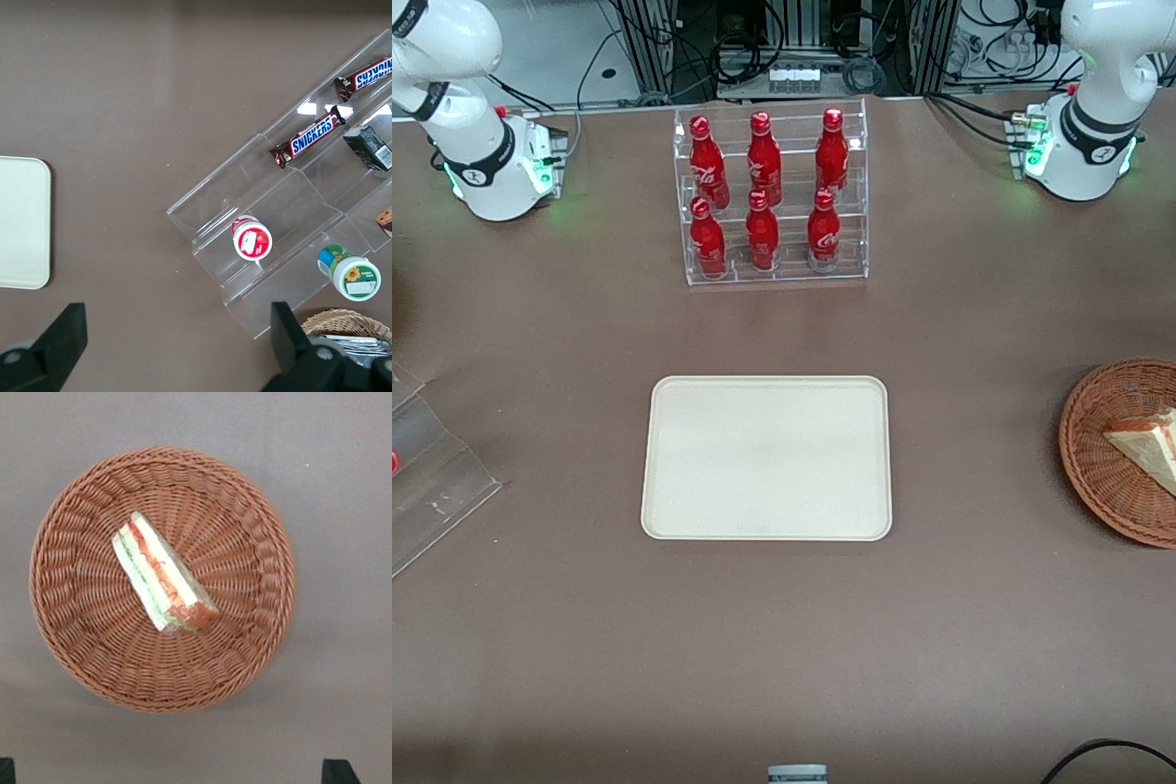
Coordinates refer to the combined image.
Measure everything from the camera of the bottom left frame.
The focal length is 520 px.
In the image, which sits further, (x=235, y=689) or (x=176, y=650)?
(x=176, y=650)

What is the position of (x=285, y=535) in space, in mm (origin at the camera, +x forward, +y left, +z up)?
(554, -95, 56)

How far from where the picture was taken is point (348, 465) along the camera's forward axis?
0.60 metres

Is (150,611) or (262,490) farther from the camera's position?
(262,490)

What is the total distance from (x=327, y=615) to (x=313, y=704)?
11.2 cm

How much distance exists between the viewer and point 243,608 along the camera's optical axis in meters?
0.61

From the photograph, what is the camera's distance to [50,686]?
0.65 m

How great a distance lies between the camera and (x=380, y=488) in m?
0.60

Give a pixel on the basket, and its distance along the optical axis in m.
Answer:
[94, 614], 0.624 m

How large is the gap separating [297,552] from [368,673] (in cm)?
17.3

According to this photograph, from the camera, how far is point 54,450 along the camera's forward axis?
613 mm

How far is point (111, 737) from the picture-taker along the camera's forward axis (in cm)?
65.8

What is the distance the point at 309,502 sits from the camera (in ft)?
1.99

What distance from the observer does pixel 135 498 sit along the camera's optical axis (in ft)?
1.98

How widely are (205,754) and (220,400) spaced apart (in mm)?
429

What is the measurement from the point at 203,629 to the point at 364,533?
22.0cm

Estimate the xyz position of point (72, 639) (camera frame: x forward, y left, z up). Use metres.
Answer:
(0.606, 0.143, -0.060)
